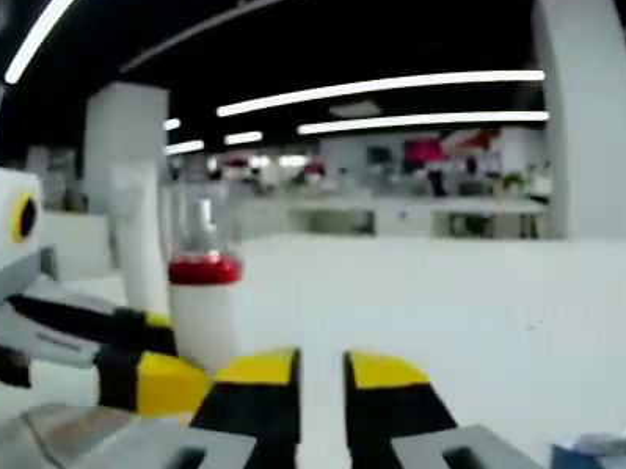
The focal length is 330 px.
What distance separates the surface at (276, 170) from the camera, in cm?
496.4 cm

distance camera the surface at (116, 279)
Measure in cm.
55.8 cm

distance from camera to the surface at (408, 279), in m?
0.542 m

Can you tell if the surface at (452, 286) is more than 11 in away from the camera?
yep

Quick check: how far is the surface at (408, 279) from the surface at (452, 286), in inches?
3.1 in

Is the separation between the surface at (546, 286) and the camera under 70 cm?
yep

